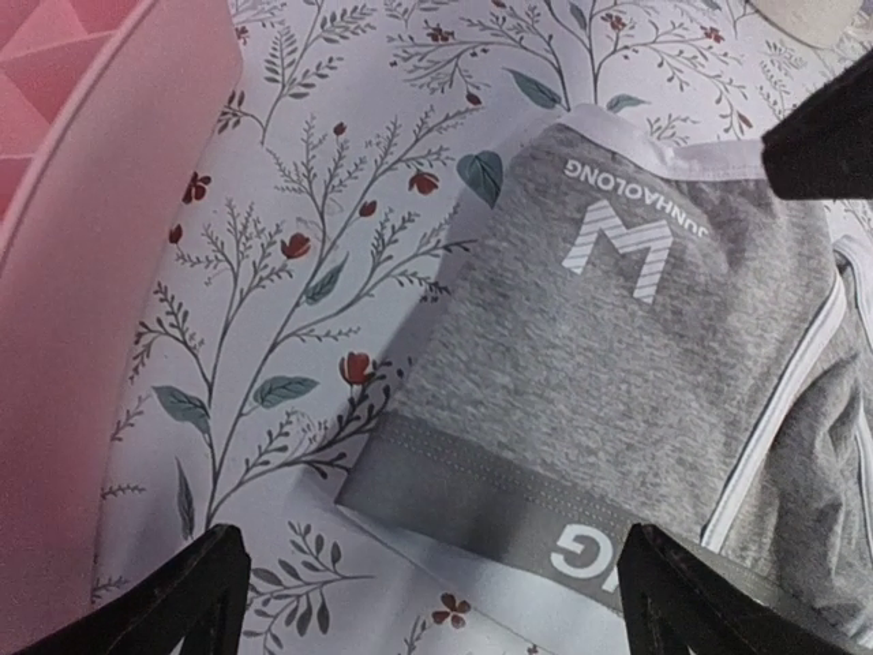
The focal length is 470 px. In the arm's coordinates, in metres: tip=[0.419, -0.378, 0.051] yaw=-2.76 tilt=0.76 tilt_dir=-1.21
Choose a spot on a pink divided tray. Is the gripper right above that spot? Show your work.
Pink divided tray: at (116, 85)
Where the gripper would land: (431, 535)
Gap right in the image ≈ -0.098 m
Gap up in the image ≈ 0.122 m
Image right, in the arm's axes = (cos(yaw), sin(yaw)) = (cos(-2.76), sin(-2.76)) = (-0.928, -0.372)
Image up, in the arm's axes = (-sin(yaw), cos(yaw)) = (0.372, -0.928)
Move = gap right × image right + gap up × image up = -0.098 × (-0.928, -0.372) + 0.122 × (0.372, -0.928) = (0.136, -0.077) m
Target = tip + move = (0.419, -0.378) + (0.136, -0.077) = (0.555, -0.455) m
Distance to move = √(0.136² + (-0.077)²) = 0.156 m
Lined up (within 0.02 m)? 0.156 ≥ 0.02, so no
